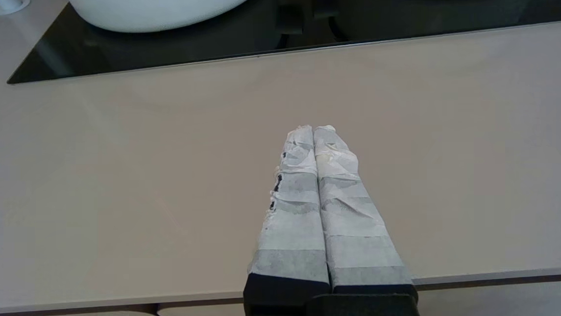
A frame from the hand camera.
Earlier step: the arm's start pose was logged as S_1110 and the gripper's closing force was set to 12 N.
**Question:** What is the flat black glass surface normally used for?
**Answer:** Cooking food

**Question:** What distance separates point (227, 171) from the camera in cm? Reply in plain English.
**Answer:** The distance between the lens and point (227, 171) is 28.4 cm.

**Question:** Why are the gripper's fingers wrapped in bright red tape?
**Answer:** The wrapping on the fingers is actually whitish-grey, not red.

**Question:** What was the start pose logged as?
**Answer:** The start pose was logged as S_1110.

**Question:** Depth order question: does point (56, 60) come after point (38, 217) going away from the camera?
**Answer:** yes

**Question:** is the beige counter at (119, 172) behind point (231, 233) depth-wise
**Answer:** yes

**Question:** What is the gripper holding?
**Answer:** Nothing

